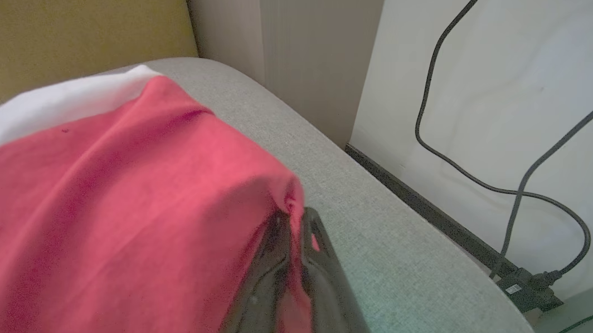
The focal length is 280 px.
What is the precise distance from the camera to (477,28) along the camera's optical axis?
1.242 ft

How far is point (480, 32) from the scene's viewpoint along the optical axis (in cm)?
37.7

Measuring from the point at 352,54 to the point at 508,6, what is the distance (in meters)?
0.21

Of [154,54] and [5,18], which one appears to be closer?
[5,18]

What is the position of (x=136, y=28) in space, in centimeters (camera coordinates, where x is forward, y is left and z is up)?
(38.6, 21.9, 18.9)

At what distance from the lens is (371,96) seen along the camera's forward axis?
1.849ft

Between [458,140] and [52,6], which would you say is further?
[458,140]

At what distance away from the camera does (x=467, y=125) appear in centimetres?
43.9

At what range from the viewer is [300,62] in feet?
1.35

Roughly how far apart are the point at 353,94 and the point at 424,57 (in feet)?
0.47

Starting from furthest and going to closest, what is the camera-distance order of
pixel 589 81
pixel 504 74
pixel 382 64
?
1. pixel 382 64
2. pixel 504 74
3. pixel 589 81

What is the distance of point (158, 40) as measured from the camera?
415 millimetres

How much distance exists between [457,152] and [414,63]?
6.44 inches

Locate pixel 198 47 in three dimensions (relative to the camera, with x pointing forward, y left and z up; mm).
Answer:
(478, 165, 199)

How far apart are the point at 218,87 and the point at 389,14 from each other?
0.33m

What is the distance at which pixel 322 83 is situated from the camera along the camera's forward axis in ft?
1.55

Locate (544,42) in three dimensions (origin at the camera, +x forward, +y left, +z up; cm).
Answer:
(31.7, -28.1, 14.1)

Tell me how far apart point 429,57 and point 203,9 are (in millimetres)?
348

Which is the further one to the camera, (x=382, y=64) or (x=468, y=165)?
(x=382, y=64)

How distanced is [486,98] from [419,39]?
5.39 inches

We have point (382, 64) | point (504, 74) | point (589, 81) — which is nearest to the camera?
point (589, 81)

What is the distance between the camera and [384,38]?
1.621 feet

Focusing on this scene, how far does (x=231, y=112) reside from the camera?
0.861 feet
